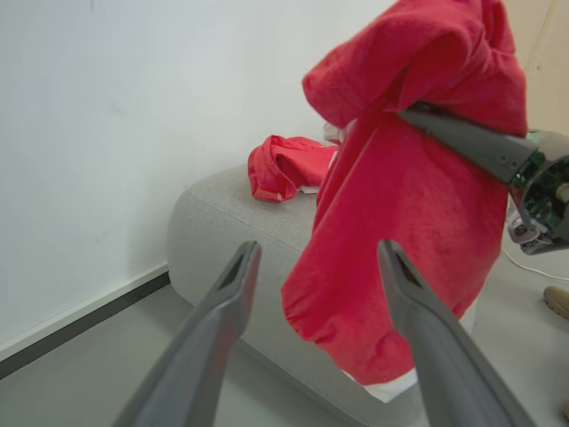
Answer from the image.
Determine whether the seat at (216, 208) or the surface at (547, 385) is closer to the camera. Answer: The seat at (216, 208)
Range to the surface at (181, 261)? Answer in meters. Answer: Roughly 0.580 meters
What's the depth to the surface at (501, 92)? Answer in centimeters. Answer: Roughly 13.6 centimeters
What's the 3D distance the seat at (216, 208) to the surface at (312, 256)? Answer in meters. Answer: Roughly 0.367 meters
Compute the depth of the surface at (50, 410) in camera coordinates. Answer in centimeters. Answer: Roughly 49.6 centimeters
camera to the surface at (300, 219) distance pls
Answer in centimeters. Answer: Roughly 48.2 centimeters
